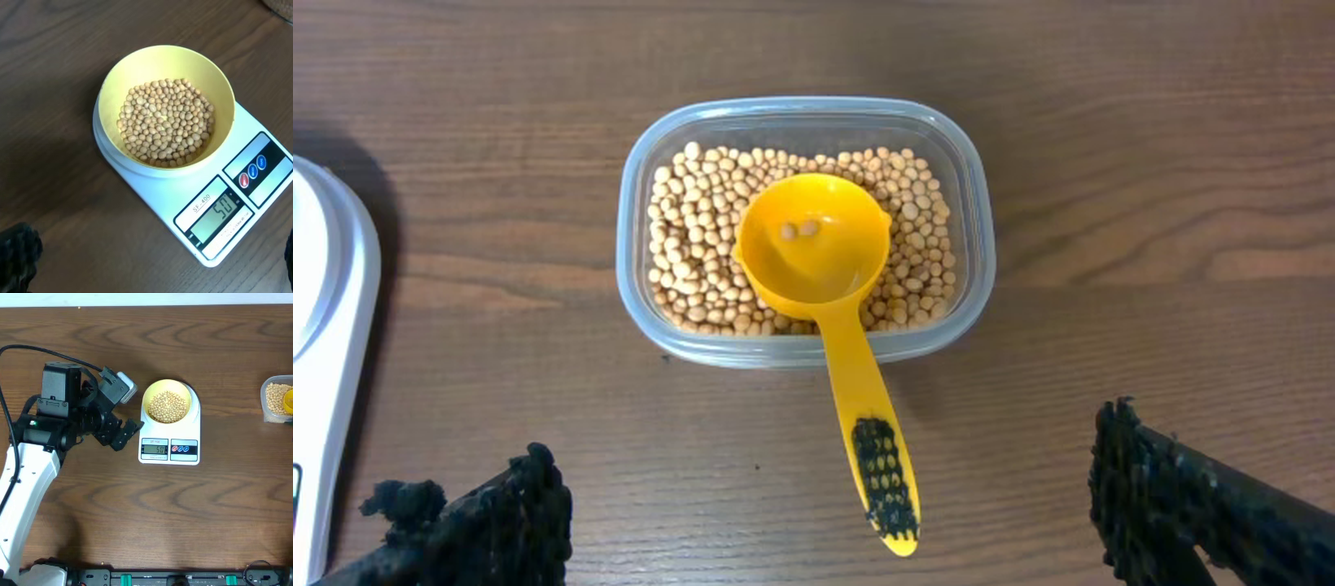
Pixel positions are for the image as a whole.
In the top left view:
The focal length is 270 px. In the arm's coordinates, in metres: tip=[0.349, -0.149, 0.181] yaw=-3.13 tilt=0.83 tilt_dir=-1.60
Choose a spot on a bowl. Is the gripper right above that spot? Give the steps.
Bowl: pixel (224, 97)
Where the gripper would land: (155, 247)
Error right in the image ~ 0.062 m
Error up in the image ~ 0.134 m
Image right, in the arm's axes = (cos(yaw), sin(yaw)) = (cos(-3.13), sin(-3.13)) = (-1.000, -0.012)
Image up, in the arm's axes = (-sin(yaw), cos(yaw)) = (0.012, -1.000)
Move = error right * image right + error up * image up = 0.062 * (-1.000, -0.012) + 0.134 * (0.012, -1.000) = (-0.060, -0.135) m
Target = tip + move = (0.349, -0.149) + (-0.060, -0.135) = (0.289, -0.284) m
Length of the move = sqrt((-0.060)**2 + (-0.135)**2) = 0.148 m
Lined up (within 0.02 m)? 0.148 >= 0.02, so no
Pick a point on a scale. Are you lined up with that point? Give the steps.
Scale: pixel (146, 195)
Where the gripper would land: (155, 247)
Error right in the image ~ -0.010 m
Error up in the image ~ 0.049 m
Image right, in the arm's axes = (cos(yaw), sin(yaw)) = (cos(-3.13), sin(-3.13)) = (-1.000, -0.012)
Image up, in the arm's axes = (-sin(yaw), cos(yaw)) = (0.012, -1.000)
Move = error right * image right + error up * image up = -0.010 * (-1.000, -0.012) + 0.049 * (0.012, -1.000) = (0.011, -0.049) m
Target = tip + move = (0.349, -0.149) + (0.011, -0.049) = (0.360, -0.198) m
Length of the move = sqrt(0.011**2 + (-0.049)**2) = 0.050 m
Lined up (within 0.02 m)? 0.050 >= 0.02, so no
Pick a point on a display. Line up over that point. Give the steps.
Display: pixel (216, 213)
Where the gripper would land: (155, 247)
Error right in the image ~ 0.061 m
Error up in the image ~ 0.032 m
Image right, in the arm's axes = (cos(yaw), sin(yaw)) = (cos(-3.13), sin(-3.13)) = (-1.000, -0.012)
Image up, in the arm's axes = (-sin(yaw), cos(yaw)) = (0.012, -1.000)
Move = error right * image right + error up * image up = 0.061 * (-1.000, -0.012) + 0.032 * (0.012, -1.000) = (-0.061, -0.033) m
Target = tip + move = (0.349, -0.149) + (-0.061, -0.033) = (0.288, -0.182) m
Length of the move = sqrt((-0.061)**2 + (-0.033)**2) = 0.069 m
Lined up already (within 0.02 m)? 0.069 >= 0.02, so no
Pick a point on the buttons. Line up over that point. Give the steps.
Buttons: pixel (253, 170)
Where the gripper would land: (155, 247)
Error right in the image ~ 0.104 m
Error up in the image ~ 0.079 m
Image right, in the arm's axes = (cos(yaw), sin(yaw)) = (cos(-3.13), sin(-3.13)) = (-1.000, -0.012)
Image up, in the arm's axes = (-sin(yaw), cos(yaw)) = (0.012, -1.000)
Move = error right * image right + error up * image up = 0.104 * (-1.000, -0.012) + 0.079 * (0.012, -1.000) = (-0.103, -0.080) m
Target = tip + move = (0.349, -0.149) + (-0.103, -0.080) = (0.246, -0.229) m
Length of the move = sqrt((-0.103)**2 + (-0.080)**2) = 0.130 m
Lined up already (within 0.02 m)? 0.130 >= 0.02, so no
